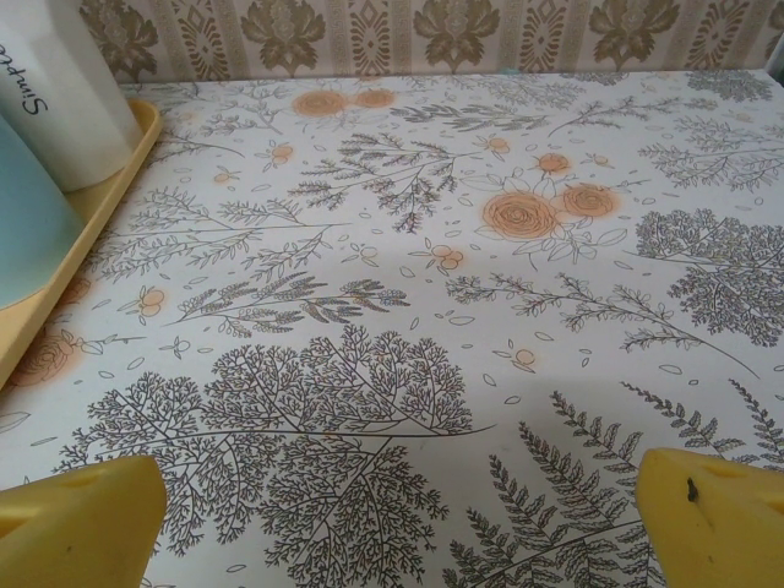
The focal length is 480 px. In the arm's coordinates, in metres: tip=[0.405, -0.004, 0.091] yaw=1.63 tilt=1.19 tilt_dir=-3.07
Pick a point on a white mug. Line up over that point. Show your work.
White mug: at (61, 87)
Spot straight below the gripper: (409, 574)
Gap right in the image ≈ -0.175 m
Gap up in the image ≈ 0.214 m
Image right, in the arm's axes = (cos(yaw), sin(yaw)) = (cos(1.63), sin(1.63)) = (-0.059, 0.998)
Image up, in the arm's axes = (-sin(yaw), cos(yaw)) = (-0.998, -0.059)
Move = gap right × image right + gap up × image up = -0.175 × (-0.059, 0.998) + 0.214 × (-0.998, -0.059) = (-0.203, -0.187) m
Goal = tip + move = (0.405, -0.004) + (-0.203, -0.187) = (0.202, -0.191) m
Distance to move = √((-0.203)² + (-0.187)²) = 0.276 m
Lined up before moving (within 0.02 m)? 0.276 ≥ 0.02, so no
